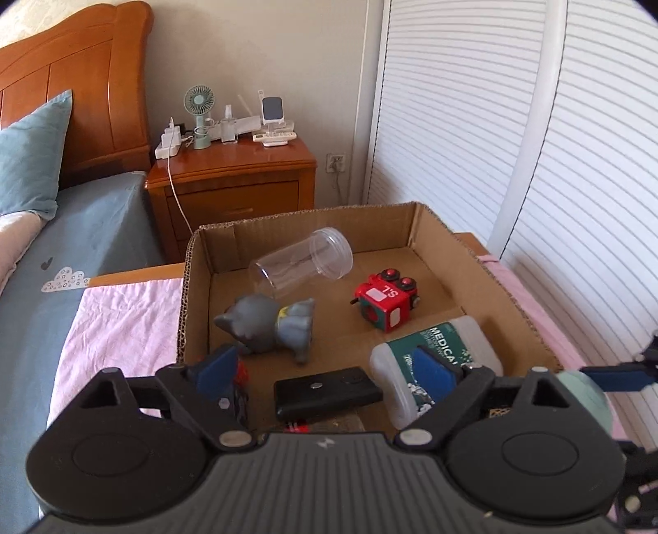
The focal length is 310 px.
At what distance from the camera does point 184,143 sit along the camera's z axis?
895 millimetres

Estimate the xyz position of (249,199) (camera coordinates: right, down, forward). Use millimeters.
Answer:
(-208, -212, 818)

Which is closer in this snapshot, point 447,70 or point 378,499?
point 378,499

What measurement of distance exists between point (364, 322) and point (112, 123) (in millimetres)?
947

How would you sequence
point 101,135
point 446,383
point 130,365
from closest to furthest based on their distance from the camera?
1. point 446,383
2. point 130,365
3. point 101,135

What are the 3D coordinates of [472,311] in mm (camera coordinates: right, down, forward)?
(140, 33, 265)

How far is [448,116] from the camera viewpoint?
2.287ft

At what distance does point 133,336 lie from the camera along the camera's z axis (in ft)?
0.849

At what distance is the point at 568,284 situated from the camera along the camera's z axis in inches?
16.54

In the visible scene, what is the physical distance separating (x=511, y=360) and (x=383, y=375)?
0.116 m

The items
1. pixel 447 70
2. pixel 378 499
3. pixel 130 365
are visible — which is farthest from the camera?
pixel 447 70

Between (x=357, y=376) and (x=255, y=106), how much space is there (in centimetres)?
107.6

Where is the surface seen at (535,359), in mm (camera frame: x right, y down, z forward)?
(160, 63, 186)

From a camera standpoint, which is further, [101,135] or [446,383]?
[101,135]

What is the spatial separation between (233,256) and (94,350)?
7.17 inches

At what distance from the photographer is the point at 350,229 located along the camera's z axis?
0.332m

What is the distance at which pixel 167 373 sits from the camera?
87 millimetres

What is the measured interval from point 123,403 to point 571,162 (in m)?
0.606

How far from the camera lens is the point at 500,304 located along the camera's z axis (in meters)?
0.226

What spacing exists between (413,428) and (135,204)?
0.813 meters

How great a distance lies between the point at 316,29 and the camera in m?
0.845

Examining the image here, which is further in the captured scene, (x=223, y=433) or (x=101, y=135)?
(x=101, y=135)

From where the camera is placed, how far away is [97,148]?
2.314ft
